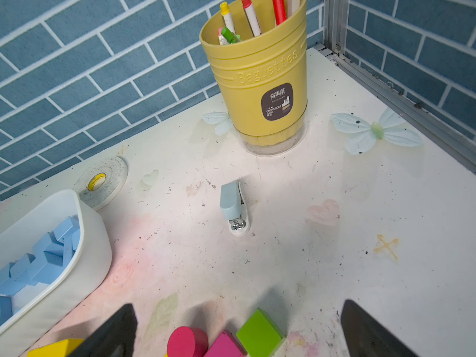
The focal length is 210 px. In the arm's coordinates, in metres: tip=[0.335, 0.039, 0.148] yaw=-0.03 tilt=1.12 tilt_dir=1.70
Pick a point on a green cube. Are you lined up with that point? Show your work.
Green cube: at (260, 336)
Going straight down, the gripper lands at: (275, 331)
Gap right in the image ≈ -0.014 m
Gap up in the image ≈ -0.002 m
Image right, in the arm's axes = (cos(yaw), sin(yaw)) = (cos(-0.03), sin(-0.03)) = (1.000, -0.030)
Image up, in the arm's axes = (-sin(yaw), cos(yaw)) = (0.030, 1.000)
Move = gap right × image right + gap up × image up = -0.014 × (1.000, -0.030) + (-0.002) × (0.030, 1.000) = (-0.014, -0.002) m
Goal = tip + move = (0.335, 0.039) + (-0.014, -0.002) = (0.321, 0.037) m
Length of the move = √((-0.014)² + (-0.002)²) = 0.014 m
Lined up (within 0.02 m)? 0.014 < 0.02, so yes
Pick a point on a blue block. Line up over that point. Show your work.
Blue block: at (44, 268)
Going straight down, the gripper lands at: (275, 331)
Gap right in the image ≈ -0.336 m
Gap up in the image ≈ 0.081 m
Image right, in the arm's axes = (cos(yaw), sin(yaw)) = (cos(-0.03), sin(-0.03)) = (1.000, -0.030)
Image up, in the arm's axes = (-sin(yaw), cos(yaw)) = (0.030, 1.000)
Move = gap right × image right + gap up × image up = -0.336 × (1.000, -0.030) + 0.081 × (0.030, 1.000) = (-0.334, 0.091) m
Goal = tip + move = (0.335, 0.039) + (-0.334, 0.091) = (0.001, 0.130) m
Length of the move = √((-0.334)² + 0.091²) = 0.346 m
Lined up to begin with (within 0.02 m)? 0.346 ≥ 0.02, so no
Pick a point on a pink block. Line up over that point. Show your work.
Pink block: at (225, 355)
Going straight down, the gripper lands at: (275, 331)
Gap right in the image ≈ -0.051 m
Gap up in the image ≈ -0.016 m
Image right, in the arm's axes = (cos(yaw), sin(yaw)) = (cos(-0.03), sin(-0.03)) = (1.000, -0.030)
Image up, in the arm's axes = (-sin(yaw), cos(yaw)) = (0.030, 1.000)
Move = gap right × image right + gap up × image up = -0.051 × (1.000, -0.030) + (-0.016) × (0.030, 1.000) = (-0.051, -0.014) m
Goal = tip + move = (0.335, 0.039) + (-0.051, -0.014) = (0.284, 0.025) m
Length of the move = √((-0.051)² + (-0.014)²) = 0.053 m
Lined up to begin with (within 0.02 m)? 0.053 ≥ 0.02, so no
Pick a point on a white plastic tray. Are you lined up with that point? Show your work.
White plastic tray: at (90, 267)
Going straight down, the gripper lands at: (275, 331)
Gap right in the image ≈ -0.229 m
Gap up in the image ≈ 0.069 m
Image right, in the arm's axes = (cos(yaw), sin(yaw)) = (cos(-0.03), sin(-0.03)) = (1.000, -0.030)
Image up, in the arm's axes = (-sin(yaw), cos(yaw)) = (0.030, 1.000)
Move = gap right × image right + gap up × image up = -0.229 × (1.000, -0.030) + 0.069 × (0.030, 1.000) = (-0.227, 0.076) m
Goal = tip + move = (0.335, 0.039) + (-0.227, 0.076) = (0.108, 0.115) m
Length of the move = √((-0.227)² + 0.076²) = 0.239 m
Lined up (within 0.02 m)? 0.239 ≥ 0.02, so no
